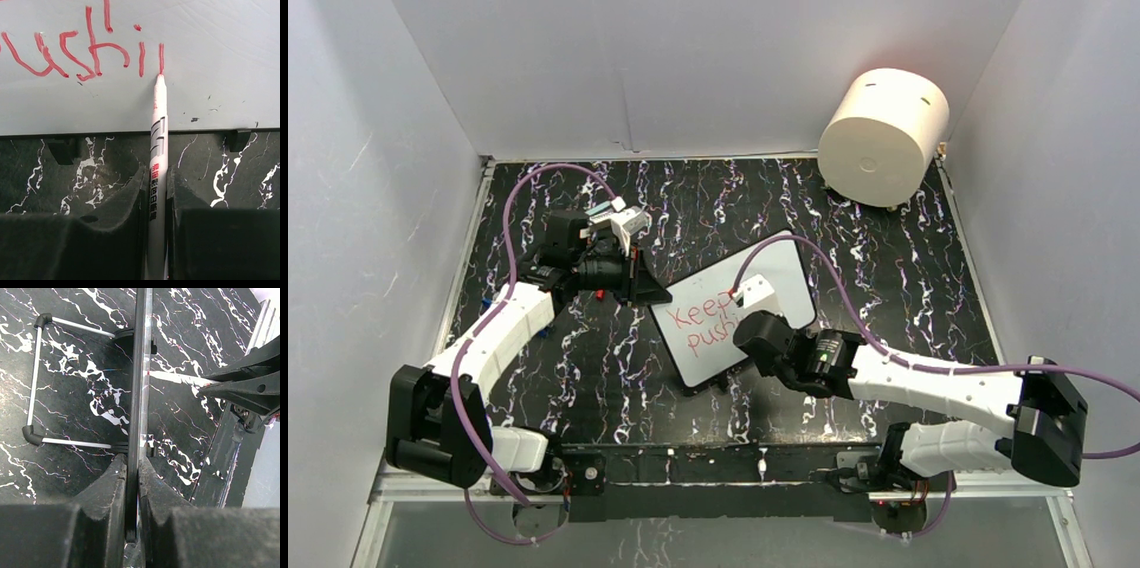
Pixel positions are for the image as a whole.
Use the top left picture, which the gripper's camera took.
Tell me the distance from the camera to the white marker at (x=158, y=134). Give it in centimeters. roughly 14.6 cm
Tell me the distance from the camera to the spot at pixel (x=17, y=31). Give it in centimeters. roughly 14.2 cm
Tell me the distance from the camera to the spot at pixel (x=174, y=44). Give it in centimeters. roughly 14.7 cm
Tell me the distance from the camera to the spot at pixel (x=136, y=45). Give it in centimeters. roughly 14.8 cm
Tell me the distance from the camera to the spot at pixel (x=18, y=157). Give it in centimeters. roughly 24.7 cm
